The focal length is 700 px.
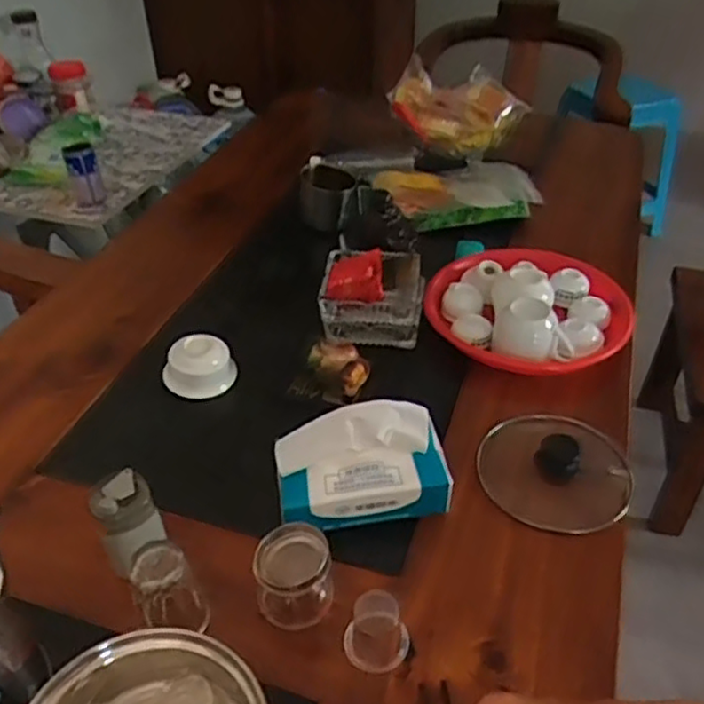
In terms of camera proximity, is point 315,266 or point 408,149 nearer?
point 315,266

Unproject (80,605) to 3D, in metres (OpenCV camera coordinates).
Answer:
(-0.243, 0.227, 0.626)

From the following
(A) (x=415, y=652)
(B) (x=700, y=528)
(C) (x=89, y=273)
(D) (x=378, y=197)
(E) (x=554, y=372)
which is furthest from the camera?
(B) (x=700, y=528)

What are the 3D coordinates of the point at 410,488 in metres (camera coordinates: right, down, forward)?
(0.053, 0.124, 0.631)

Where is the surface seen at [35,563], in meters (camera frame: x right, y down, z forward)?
(-0.294, 0.196, 0.649)

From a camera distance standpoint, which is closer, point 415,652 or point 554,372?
point 415,652

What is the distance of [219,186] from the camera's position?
4.048ft

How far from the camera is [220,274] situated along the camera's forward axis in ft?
3.311

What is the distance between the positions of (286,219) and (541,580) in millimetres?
645

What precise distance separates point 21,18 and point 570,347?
5.666 feet

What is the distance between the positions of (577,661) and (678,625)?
95.2cm

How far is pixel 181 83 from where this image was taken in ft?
7.494

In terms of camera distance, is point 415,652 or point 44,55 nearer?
point 415,652

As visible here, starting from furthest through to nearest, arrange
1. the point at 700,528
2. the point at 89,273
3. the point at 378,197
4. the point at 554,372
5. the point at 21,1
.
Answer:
the point at 21,1
the point at 700,528
the point at 89,273
the point at 378,197
the point at 554,372

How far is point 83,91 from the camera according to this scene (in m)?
1.842

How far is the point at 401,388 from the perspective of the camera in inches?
34.17

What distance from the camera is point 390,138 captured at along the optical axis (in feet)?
4.176

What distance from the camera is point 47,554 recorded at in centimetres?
65.4

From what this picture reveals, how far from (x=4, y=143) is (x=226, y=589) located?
4.387 ft

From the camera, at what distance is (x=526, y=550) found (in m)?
0.630

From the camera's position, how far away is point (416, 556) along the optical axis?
659 mm

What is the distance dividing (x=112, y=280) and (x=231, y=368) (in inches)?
14.74

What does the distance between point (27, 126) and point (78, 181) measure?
0.352m
